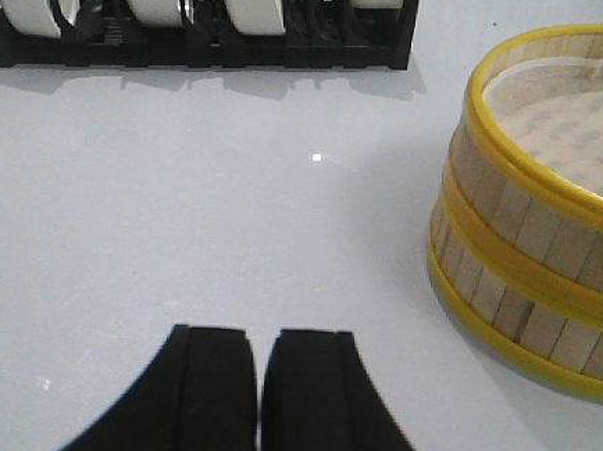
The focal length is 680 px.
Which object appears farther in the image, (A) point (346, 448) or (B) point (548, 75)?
(B) point (548, 75)

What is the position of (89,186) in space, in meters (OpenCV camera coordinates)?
(-0.165, -0.030, 0.522)

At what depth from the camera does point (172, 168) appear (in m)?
0.546

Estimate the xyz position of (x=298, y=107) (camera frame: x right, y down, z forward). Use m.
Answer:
(-0.003, -0.108, 0.625)

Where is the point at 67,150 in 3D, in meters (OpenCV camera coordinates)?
(-0.194, -0.062, 0.555)

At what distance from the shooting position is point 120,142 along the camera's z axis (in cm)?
56.9

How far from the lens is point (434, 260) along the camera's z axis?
463 millimetres

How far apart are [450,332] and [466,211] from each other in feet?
0.262

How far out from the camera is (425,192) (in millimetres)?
542

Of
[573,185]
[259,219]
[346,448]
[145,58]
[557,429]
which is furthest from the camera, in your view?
[145,58]

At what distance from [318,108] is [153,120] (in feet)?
0.492

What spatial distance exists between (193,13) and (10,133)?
22.2cm

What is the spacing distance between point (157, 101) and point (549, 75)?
343 mm

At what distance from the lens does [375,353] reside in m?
0.420

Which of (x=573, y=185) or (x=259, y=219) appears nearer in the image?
(x=573, y=185)

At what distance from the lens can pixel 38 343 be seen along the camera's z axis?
40.8 cm

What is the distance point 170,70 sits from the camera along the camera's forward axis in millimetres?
661

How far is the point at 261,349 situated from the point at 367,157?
0.720ft

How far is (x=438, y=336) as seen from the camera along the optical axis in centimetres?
43.3

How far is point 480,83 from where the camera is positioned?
390 millimetres

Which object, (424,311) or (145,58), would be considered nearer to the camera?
(424,311)

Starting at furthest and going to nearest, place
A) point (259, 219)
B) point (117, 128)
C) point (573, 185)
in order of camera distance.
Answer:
point (117, 128), point (259, 219), point (573, 185)

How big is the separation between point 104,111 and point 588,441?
1.489 ft
